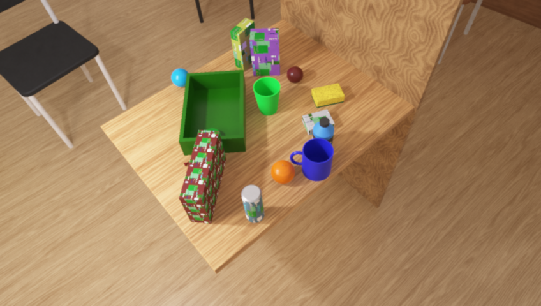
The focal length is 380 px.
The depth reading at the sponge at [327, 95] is 1.32 metres.
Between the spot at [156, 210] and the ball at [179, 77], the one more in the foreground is the ball at [179, 77].
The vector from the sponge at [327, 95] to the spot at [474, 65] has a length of 1.64 metres.
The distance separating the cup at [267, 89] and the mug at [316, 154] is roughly 0.29 metres.
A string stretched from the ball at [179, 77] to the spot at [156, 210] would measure 0.87 metres.
